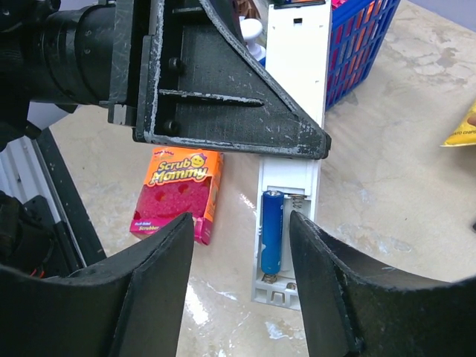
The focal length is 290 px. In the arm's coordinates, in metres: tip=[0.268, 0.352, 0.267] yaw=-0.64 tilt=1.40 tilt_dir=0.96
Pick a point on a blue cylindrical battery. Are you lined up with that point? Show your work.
Blue cylindrical battery: pixel (273, 198)
Where the gripper would land if it went straight down: (279, 295)
Gap right in the image: about 0.018 m, ignoring height (the point only appears left of the landing spot because of the viewpoint)
Gap up in the image: about 0.006 m
Image right, in the arm's axes = (cos(yaw), sin(yaw)) = (cos(-0.64), sin(-0.64)) = (0.802, -0.597)
Image up, in the arm's axes = (-sin(yaw), cos(yaw)) = (0.597, 0.802)
Move = gap right * image right + gap up * image up = 0.018 * (0.802, -0.597) + 0.006 * (0.597, 0.802) = (0.018, -0.006) m
New position = tip + move = (0.268, 0.352) + (0.018, -0.006) = (0.286, 0.346) m
Length of the move = sqrt(0.018^2 + (-0.006)^2) = 0.019 m
Lined up (within 0.02 m)? 0.019 < 0.02, so yes
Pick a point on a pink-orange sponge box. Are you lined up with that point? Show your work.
Pink-orange sponge box: pixel (182, 178)
Where the gripper would land if it went straight down: (279, 295)
Gap right in the image: about -0.123 m
Gap up in the image: about 0.154 m
Image right, in the arm's axes = (cos(yaw), sin(yaw)) = (cos(-0.64), sin(-0.64)) = (0.802, -0.597)
Image up, in the arm's axes = (-sin(yaw), cos(yaw)) = (0.597, 0.802)
Move = gap right * image right + gap up * image up = -0.123 * (0.802, -0.597) + 0.154 * (0.597, 0.802) = (-0.007, 0.197) m
New position = tip + move = (0.268, 0.352) + (-0.007, 0.197) = (0.261, 0.549) m
Length of the move = sqrt((-0.007)^2 + 0.197^2) = 0.197 m
Lined up (within 0.02 m)? 0.197 >= 0.02, so no
